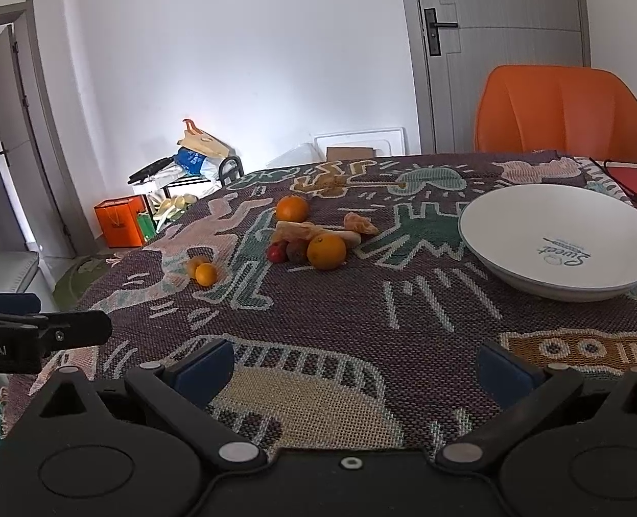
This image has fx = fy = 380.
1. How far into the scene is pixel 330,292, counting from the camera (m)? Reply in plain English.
Looks like 0.349 m.
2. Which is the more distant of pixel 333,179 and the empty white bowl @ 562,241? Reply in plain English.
I think pixel 333,179.
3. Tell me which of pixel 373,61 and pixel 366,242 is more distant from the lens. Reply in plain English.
That's pixel 373,61.
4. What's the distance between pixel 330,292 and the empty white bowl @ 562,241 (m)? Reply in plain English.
roughly 0.242 m
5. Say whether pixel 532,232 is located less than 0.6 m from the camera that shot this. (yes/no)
yes
